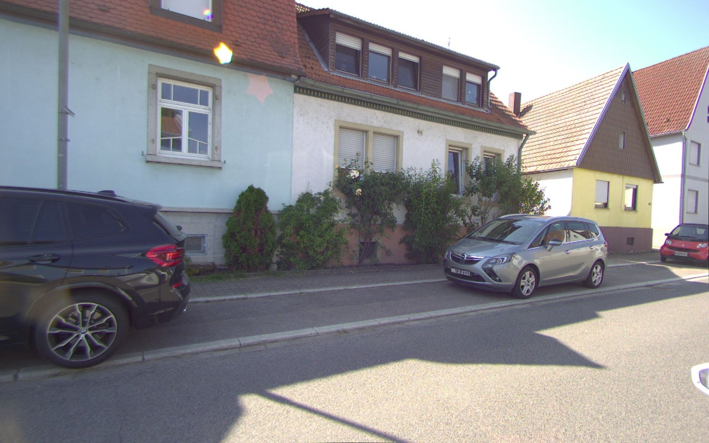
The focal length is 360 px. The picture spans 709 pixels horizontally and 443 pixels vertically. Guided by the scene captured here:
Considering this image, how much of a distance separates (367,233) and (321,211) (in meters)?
1.58

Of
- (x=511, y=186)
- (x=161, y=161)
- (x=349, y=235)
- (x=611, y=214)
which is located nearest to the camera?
(x=161, y=161)

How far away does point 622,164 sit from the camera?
56.6 ft

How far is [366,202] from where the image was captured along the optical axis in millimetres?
9825

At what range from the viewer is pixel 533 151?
1772cm

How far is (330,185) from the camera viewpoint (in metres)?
9.76

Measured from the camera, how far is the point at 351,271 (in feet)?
28.5

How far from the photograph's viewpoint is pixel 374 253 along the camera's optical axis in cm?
1047

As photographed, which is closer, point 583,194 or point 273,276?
point 273,276

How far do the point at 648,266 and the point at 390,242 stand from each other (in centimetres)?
892

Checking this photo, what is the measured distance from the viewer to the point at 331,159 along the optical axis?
970 cm

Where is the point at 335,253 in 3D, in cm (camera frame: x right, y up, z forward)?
(-54, -71, 926)

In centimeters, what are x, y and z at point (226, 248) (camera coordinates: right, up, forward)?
(-295, -53, 823)

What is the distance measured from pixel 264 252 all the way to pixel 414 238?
4.09m

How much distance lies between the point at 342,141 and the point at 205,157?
11.8 ft

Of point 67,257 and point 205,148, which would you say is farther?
point 205,148

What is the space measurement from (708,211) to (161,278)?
3190 cm

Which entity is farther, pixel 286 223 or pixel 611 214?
pixel 611 214

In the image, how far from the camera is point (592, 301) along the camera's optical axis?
7.19 meters

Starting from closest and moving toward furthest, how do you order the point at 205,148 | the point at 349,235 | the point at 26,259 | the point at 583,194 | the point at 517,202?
the point at 26,259 < the point at 205,148 < the point at 349,235 < the point at 517,202 < the point at 583,194

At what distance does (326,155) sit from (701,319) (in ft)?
26.5

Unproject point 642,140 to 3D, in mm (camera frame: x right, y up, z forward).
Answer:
(14216, 4033, 18117)

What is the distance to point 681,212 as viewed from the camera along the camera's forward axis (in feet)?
70.0
